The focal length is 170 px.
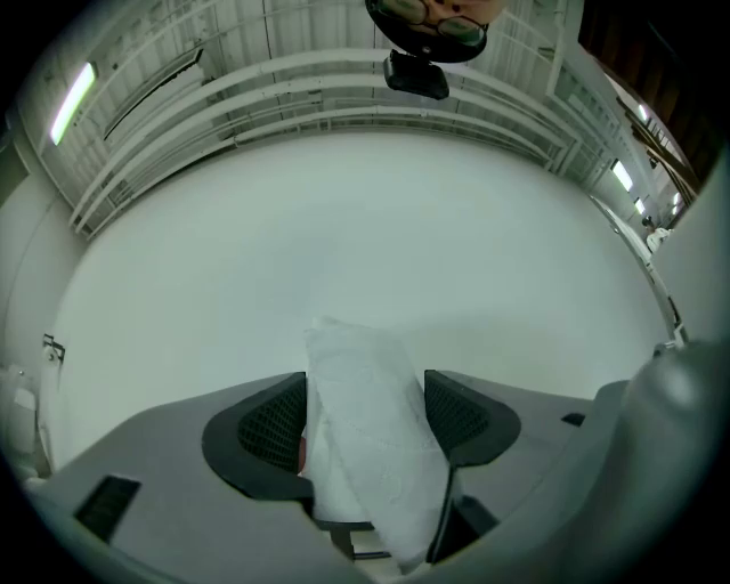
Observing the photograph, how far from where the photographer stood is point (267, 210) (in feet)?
1.312

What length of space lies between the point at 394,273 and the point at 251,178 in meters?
0.655

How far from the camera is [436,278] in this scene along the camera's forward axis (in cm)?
28.5

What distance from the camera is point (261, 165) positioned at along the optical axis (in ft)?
1.839

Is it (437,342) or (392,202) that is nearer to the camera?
(437,342)

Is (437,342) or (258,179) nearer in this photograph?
(437,342)

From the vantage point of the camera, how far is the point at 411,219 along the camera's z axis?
0.367m

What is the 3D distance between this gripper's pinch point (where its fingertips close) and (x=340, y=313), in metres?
0.155

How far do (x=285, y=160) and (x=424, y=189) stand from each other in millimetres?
564

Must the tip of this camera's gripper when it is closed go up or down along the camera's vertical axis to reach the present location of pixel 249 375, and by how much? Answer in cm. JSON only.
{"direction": "down", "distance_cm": 7.0}

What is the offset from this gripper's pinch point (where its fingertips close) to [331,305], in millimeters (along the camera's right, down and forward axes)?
(-59, -32, 154)

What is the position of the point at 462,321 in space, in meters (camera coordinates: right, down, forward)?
(0.154, 0.046, 0.247)

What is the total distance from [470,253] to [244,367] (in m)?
0.453

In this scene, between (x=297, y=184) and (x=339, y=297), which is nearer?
(x=339, y=297)

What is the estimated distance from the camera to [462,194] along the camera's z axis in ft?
1.458

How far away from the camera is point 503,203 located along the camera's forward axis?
0.447 metres

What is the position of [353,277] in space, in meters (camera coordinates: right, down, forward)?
(-0.019, -0.024, 0.288)

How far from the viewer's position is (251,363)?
0.719 ft

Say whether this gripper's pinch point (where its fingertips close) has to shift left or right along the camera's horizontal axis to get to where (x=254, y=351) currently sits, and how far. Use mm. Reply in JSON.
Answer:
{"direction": "left", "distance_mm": 173}

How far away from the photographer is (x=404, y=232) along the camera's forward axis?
34.4cm

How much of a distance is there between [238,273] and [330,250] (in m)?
0.190

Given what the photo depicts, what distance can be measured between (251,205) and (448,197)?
57.1 centimetres

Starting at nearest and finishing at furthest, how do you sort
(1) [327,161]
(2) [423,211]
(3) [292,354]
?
(3) [292,354]
(2) [423,211]
(1) [327,161]

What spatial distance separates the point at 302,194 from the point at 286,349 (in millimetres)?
415

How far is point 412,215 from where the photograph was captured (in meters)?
0.376

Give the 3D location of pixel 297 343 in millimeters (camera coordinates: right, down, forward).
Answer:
(-97, 76, 235)

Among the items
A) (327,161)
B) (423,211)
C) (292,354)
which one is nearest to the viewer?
(292,354)
